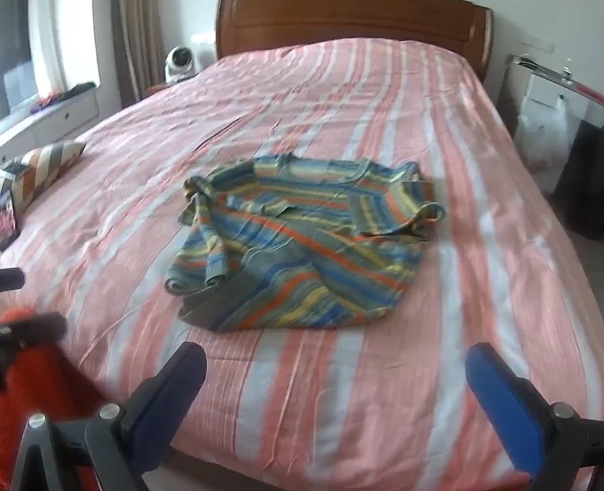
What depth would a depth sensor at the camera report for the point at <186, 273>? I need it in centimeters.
38.1

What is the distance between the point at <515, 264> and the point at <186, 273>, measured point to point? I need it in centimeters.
46.2

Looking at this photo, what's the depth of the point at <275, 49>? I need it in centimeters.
169.5

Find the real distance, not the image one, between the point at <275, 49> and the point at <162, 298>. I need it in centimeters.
189.0

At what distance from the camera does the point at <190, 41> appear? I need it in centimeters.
197.4

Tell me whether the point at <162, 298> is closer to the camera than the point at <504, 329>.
Nope.

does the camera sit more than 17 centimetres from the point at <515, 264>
Yep.

